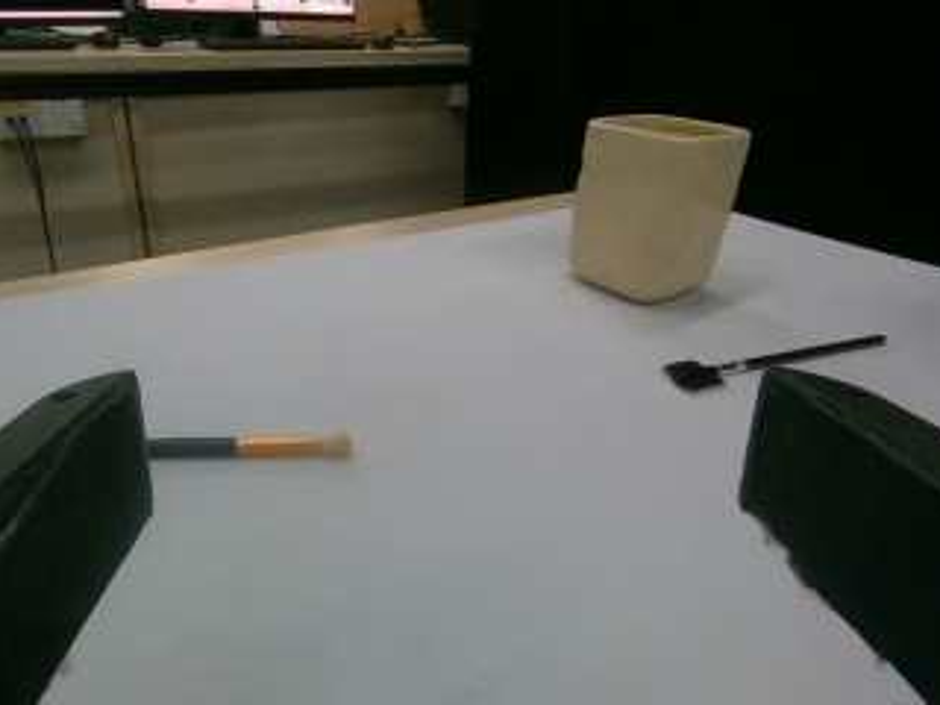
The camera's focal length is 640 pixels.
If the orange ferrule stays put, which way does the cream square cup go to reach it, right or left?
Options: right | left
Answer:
left
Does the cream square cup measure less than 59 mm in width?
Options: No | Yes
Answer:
No
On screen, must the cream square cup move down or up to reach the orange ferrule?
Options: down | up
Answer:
down
